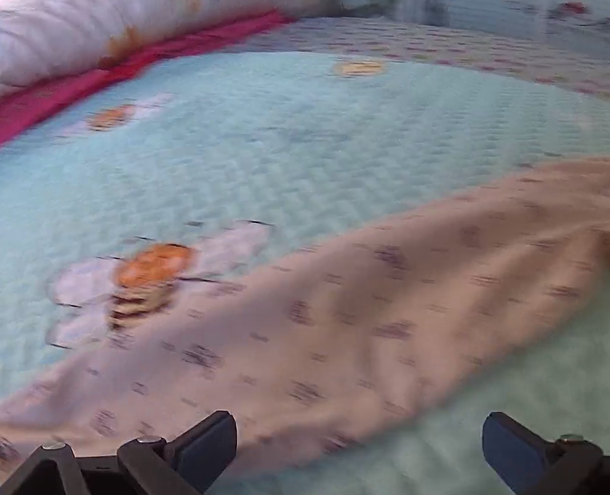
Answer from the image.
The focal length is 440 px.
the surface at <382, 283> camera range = 21.0 centimeters
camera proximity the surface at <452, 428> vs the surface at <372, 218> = The surface at <452, 428>
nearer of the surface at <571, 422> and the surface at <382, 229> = The surface at <571, 422>
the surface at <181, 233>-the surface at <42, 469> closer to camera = The surface at <42, 469>
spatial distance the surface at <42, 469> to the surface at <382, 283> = 17.0 centimeters
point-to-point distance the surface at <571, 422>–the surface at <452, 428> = 4.9 centimeters
